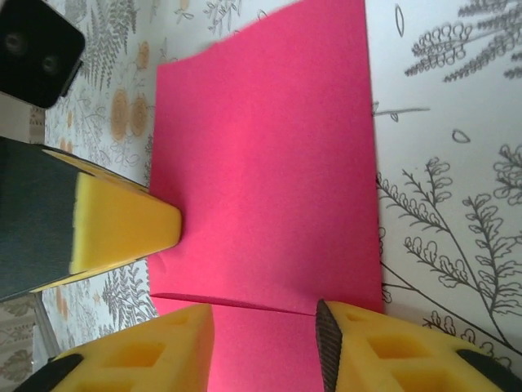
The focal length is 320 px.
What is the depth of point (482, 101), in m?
0.071
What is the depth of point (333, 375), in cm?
7.9
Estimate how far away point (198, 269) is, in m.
0.145
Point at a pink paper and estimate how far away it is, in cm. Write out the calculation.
Location: (263, 155)
Opposite edges: (253, 25), (266, 306)
Apparent span = sqrt((266 - 253)**2 + (306 - 25)**2) = 281 px
True span ~ 10.9 cm
Depth = focal length * true span / apparent span = 320 * 10.9 / 281 = 12.4 cm
